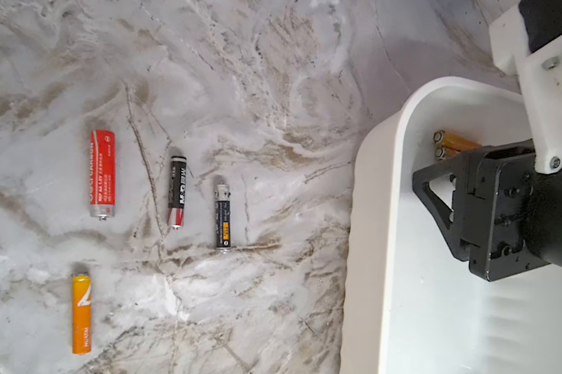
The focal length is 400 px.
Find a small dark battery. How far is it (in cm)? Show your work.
Location: (176, 219)
Opposite edges: (175, 228), (178, 156)
Size in the image = √((178 − 175)² + (228 − 156)²) = 72 px
Actual size ≈ 4.3 cm
Distance from the camera = focal length × actual size / size in the image = 400 × 4.3 / 72 = 23.9 cm
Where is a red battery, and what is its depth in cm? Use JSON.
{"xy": [101, 135], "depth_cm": 23.2}
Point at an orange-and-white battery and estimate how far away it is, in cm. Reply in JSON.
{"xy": [81, 283], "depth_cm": 23.1}
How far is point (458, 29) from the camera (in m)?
0.337
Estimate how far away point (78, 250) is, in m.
0.238
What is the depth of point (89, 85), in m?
0.241
